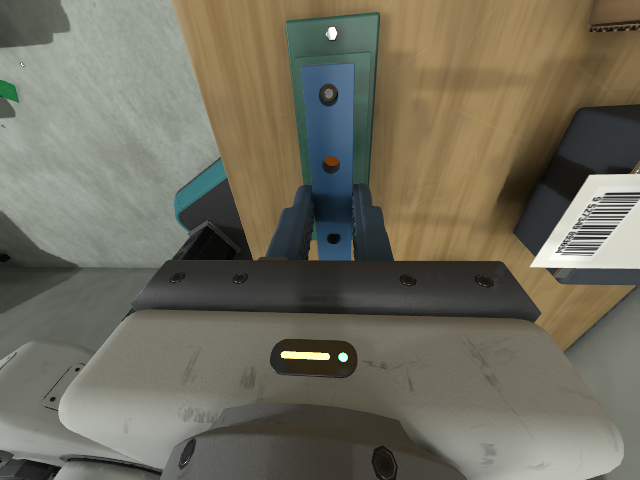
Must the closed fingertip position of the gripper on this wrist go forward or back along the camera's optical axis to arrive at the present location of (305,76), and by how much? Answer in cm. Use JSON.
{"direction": "back", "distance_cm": 5.0}

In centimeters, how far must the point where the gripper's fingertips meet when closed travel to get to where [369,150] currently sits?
8.0

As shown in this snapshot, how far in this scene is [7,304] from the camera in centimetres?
137.7

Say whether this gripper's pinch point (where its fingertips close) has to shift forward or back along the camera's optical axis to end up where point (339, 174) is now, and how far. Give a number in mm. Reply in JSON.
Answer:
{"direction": "back", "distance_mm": 22}

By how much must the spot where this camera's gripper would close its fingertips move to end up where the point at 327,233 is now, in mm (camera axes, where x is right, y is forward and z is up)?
(-4, 4, -23)

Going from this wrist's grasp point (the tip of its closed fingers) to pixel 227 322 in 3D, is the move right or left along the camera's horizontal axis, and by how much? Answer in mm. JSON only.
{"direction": "left", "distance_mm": 33}

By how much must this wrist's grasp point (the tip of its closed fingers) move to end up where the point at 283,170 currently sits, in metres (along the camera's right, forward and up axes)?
(-0.044, 0.074, 0.039)

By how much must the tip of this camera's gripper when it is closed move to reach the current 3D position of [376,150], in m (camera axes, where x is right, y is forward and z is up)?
(0.042, 0.056, 0.052)

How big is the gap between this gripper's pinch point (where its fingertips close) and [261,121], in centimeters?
10.6

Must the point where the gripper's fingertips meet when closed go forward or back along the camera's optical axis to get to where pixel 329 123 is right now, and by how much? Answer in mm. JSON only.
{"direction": "back", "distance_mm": 39}

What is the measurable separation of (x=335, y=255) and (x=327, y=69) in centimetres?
11.2

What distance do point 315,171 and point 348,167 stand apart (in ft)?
0.062

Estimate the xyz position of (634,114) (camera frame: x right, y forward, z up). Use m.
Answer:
(0.206, 0.159, 0.082)

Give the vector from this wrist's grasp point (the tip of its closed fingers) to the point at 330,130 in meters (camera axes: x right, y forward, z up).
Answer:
(-0.004, -0.037, 0.028)

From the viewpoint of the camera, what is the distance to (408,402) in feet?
0.150

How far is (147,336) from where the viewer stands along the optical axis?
0.060 meters

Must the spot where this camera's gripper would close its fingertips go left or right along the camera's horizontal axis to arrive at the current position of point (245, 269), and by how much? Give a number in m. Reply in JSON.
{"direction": "left", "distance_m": 0.033}

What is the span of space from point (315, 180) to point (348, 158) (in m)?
0.023

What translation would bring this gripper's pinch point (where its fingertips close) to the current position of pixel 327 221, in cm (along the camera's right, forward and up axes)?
(-0.4, -0.2, -1.6)

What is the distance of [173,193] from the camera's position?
1.194m
